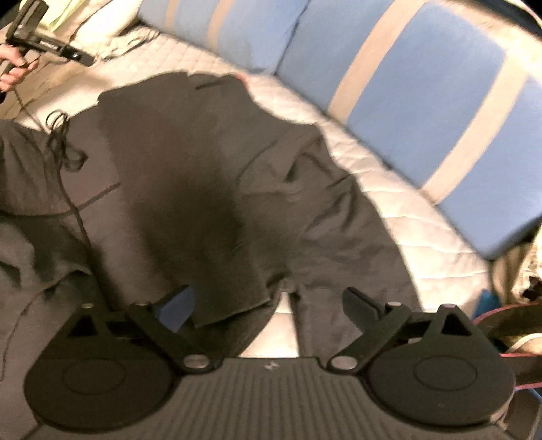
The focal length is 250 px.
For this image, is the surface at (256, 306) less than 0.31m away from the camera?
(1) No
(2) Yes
2

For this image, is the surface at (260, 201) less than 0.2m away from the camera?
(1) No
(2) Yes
1

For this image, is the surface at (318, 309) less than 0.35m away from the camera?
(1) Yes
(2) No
1

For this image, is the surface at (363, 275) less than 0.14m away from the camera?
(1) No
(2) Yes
1

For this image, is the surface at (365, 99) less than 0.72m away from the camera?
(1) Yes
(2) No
1

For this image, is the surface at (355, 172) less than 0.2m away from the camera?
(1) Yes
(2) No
2

